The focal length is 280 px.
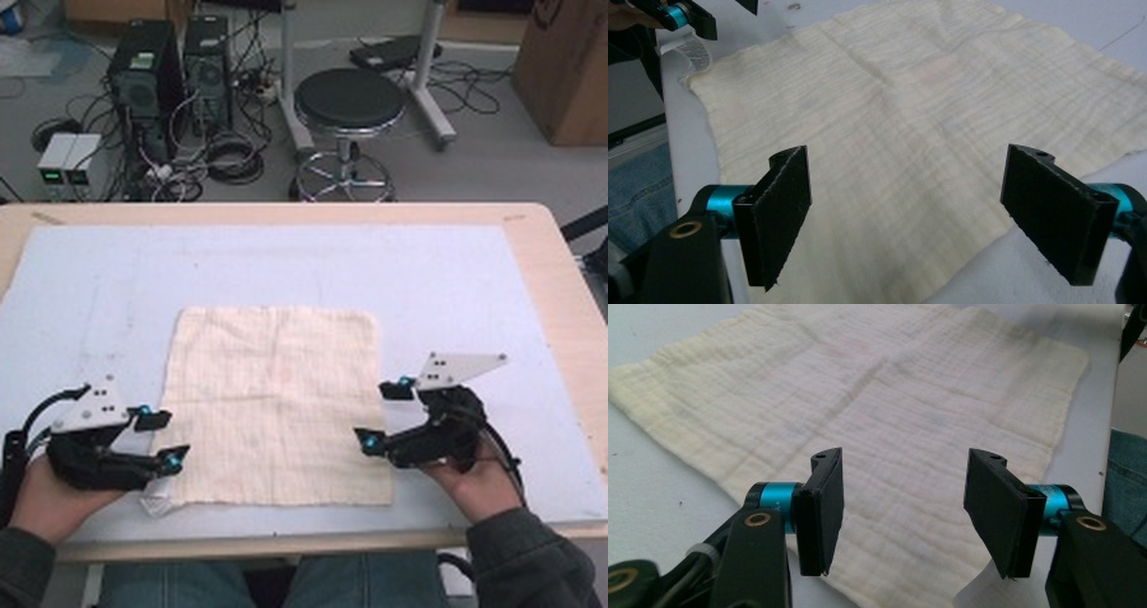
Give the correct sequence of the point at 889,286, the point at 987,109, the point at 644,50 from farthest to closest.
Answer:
the point at 644,50
the point at 987,109
the point at 889,286

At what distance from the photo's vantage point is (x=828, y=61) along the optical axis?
0.872ft

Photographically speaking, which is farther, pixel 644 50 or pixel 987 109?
pixel 644 50

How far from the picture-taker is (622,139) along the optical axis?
3.949 feet

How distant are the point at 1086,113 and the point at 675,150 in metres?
0.305

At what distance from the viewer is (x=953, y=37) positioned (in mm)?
261

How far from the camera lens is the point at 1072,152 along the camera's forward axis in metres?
0.165

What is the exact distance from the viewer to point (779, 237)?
3.06 inches

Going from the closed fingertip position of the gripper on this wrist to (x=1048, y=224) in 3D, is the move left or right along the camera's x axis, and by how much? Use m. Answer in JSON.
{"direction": "right", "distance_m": 0.040}

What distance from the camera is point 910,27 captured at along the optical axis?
0.285 m

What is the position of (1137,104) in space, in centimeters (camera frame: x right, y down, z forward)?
(17.2, -3.1, 18.1)

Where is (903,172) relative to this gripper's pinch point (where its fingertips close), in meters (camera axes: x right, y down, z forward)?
(0.008, 0.007, 0.061)

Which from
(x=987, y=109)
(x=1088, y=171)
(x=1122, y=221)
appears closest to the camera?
(x=1122, y=221)

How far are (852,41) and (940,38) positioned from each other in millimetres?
88

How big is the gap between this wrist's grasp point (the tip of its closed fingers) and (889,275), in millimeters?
60

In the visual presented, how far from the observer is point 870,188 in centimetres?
17.0

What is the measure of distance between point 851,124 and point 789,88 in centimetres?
8.2

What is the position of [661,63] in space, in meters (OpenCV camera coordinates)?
(-0.248, -0.102, 0.316)

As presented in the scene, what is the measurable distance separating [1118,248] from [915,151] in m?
0.112

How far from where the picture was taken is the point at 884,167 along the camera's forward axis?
0.178 meters

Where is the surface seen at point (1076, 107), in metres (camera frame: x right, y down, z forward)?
(0.136, -0.030, 0.187)

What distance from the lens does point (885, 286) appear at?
13.3cm

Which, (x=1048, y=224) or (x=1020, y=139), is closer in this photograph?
(x=1048, y=224)

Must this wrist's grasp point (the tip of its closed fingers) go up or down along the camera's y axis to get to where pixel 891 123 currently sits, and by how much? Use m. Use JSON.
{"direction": "up", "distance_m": 0.027}

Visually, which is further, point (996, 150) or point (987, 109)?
point (987, 109)

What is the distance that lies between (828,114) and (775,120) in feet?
0.145

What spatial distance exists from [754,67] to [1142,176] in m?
0.314
